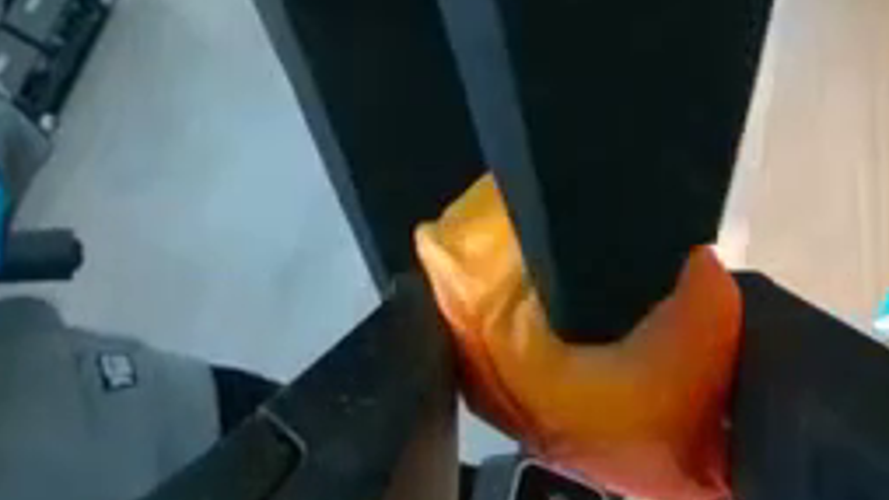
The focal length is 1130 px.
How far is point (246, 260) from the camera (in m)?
3.291
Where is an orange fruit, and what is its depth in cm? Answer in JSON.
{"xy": [579, 375], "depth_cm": 9.1}
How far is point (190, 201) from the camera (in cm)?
372.7
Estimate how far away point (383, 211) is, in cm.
12.1
